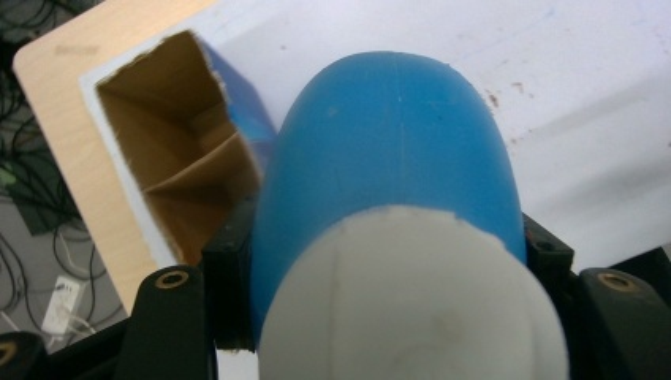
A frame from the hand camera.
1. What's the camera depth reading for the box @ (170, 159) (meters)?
0.351m, roughly.
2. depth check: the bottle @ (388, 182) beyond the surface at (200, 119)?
No.
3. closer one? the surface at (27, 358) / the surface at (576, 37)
The surface at (27, 358) is nearer.
